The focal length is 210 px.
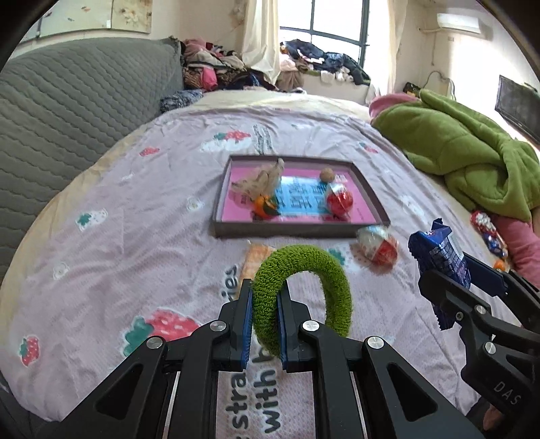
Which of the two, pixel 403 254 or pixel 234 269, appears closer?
pixel 234 269

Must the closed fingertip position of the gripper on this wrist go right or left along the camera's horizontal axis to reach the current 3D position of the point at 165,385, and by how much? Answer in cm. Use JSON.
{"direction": "left", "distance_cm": 3.7}

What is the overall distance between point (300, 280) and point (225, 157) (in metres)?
0.377

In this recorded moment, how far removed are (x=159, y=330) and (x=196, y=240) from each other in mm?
149

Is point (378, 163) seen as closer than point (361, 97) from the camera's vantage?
Yes

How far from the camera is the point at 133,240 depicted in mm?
295

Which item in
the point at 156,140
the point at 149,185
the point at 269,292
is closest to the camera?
the point at 269,292

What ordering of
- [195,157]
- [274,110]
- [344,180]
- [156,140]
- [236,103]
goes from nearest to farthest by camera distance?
[344,180] → [195,157] → [156,140] → [274,110] → [236,103]

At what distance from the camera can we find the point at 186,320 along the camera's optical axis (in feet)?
0.708

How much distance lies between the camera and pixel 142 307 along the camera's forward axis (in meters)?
0.217

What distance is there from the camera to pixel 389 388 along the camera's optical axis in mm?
42

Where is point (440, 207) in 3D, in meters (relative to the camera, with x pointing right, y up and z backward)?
(0.453, 0.064, -0.400)

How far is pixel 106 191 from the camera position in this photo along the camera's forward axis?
1.262 ft

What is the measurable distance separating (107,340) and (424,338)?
1.347 feet

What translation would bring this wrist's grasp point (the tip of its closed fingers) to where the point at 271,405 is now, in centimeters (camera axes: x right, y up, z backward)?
(0.5, -13.6, -2.2)

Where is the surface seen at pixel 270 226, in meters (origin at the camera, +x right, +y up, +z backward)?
(0.005, 0.008, -0.312)

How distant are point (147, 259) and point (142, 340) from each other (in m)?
0.124

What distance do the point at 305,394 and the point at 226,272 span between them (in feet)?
0.597

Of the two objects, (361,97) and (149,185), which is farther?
(361,97)

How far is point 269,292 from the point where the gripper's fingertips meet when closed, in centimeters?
2.5

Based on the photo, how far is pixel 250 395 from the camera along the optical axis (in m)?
0.160

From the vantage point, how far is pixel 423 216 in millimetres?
377

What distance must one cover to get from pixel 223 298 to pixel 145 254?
14.2 cm

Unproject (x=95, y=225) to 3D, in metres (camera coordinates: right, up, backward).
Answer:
(-0.337, 0.013, -0.309)

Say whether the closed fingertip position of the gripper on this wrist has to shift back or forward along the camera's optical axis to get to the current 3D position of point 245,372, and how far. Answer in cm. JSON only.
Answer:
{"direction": "forward", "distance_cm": 4.6}

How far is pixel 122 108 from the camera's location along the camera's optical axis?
0.671 meters

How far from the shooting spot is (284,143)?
0.582 meters
